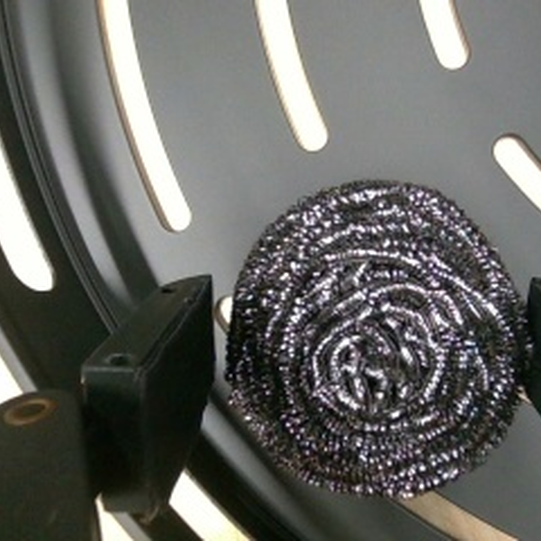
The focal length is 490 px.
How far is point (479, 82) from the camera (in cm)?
12.0
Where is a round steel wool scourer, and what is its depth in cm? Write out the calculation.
Pixel: (382, 346)
Edges: (358, 492), (402, 184)
Apparent span = √((402 - 358)² + (492 - 184)²) = 311 px
Actual span ≈ 4.9 cm
Distance = focal length · actual span / apparent span = 490 · 4.9 / 311 = 7.7 cm
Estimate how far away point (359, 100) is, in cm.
12.2
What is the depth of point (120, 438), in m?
0.064
